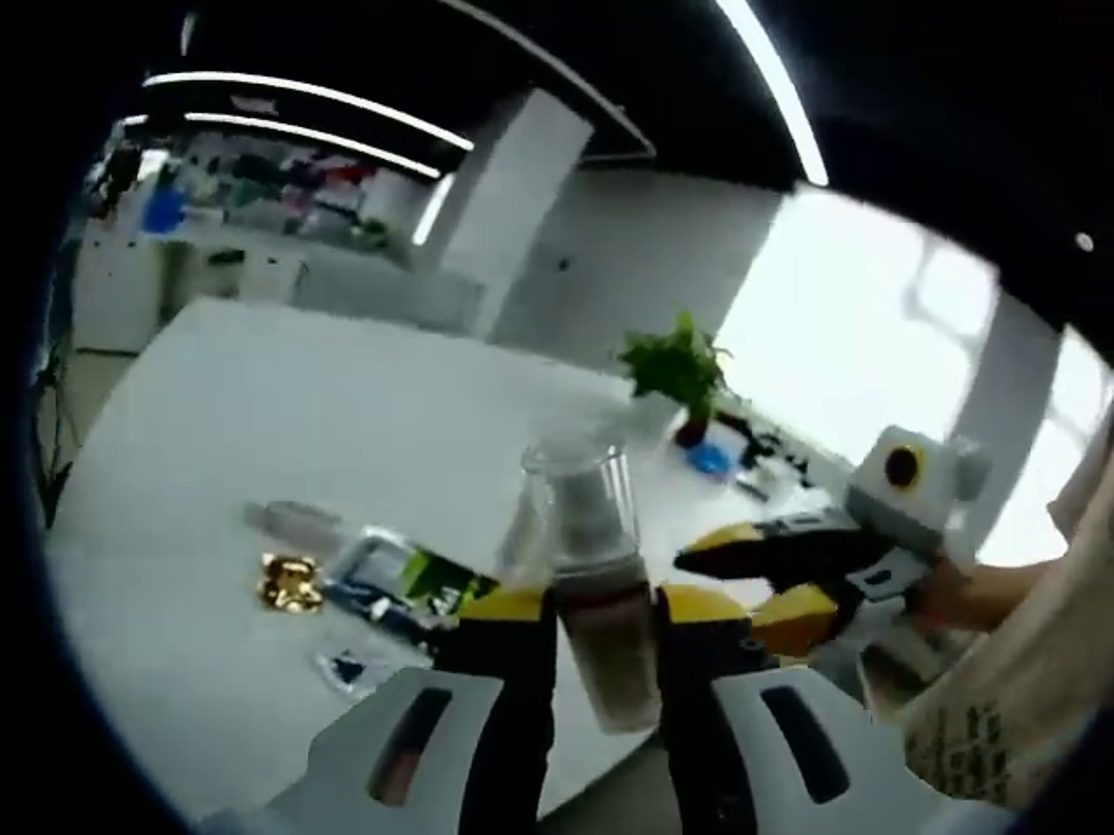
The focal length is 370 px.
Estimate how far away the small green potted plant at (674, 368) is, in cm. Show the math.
True size ~ 32.9 cm
Edge pixels: (640, 332), (713, 409)
Size in the image = sqrt((713 - 640)**2 + (409 - 332)**2) = 106 px
Distance = focal length * true size / size in the image = 370 * 32.9 / 106 = 114.8 cm
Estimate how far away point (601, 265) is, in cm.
295.4
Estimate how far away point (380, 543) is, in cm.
31.8
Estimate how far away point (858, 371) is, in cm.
184.7
